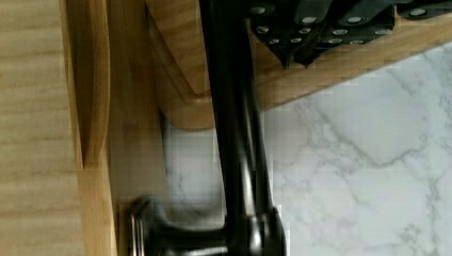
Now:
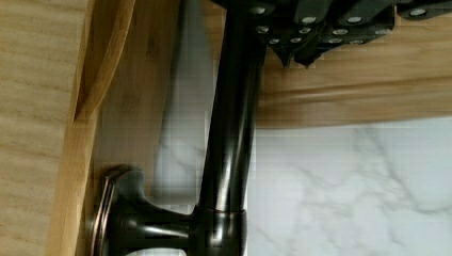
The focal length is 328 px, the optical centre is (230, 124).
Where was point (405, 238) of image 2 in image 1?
[369, 196]
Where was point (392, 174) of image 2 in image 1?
[340, 137]
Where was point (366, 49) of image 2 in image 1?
hidden
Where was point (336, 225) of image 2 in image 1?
[300, 203]
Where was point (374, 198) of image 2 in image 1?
[330, 166]
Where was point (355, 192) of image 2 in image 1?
[310, 165]
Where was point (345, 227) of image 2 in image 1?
[310, 202]
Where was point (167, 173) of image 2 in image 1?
hidden
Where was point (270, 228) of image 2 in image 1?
hidden
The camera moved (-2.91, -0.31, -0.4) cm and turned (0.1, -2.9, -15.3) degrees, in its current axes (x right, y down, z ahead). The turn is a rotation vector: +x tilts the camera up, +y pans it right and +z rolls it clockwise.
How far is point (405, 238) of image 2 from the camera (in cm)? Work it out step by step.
In image 1: (369, 196)
Lens distortion: small
Corrected for the turn = (369, 196) rotated by (-0.1, 2.9, 15.3) degrees = (364, 235)
Shift in x = 364 - 405 = -41 px
Pixels from centre = 364 - 230 = 134 px
Depth = (focal length * move right - pixels from centre * move ahead) / shift = (328 * (-2.91) - 134 * (-0.4)) / (-41) = (-954.48 - (-53.6)) / (-41) = -900.88 / (-41) = 22.0 cm
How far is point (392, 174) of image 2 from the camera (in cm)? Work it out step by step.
In image 1: (340, 137)
Lens distortion: small
Corrected for the turn = (340, 137) rotated by (-0.1, 2.9, 15.3) degrees = (351, 169)
Shift in x = 351 - 392 = -41 px
Pixels from centre = 351 - 230 = 121 px
Depth = (focal length * move right - pixels from centre * move ahead) / shift = (328 * (-2.91) - 121 * (-0.4)) / (-41) = (-954.48 - (-48.4)) / (-41) = -906.08 / (-41) = 22.1 cm
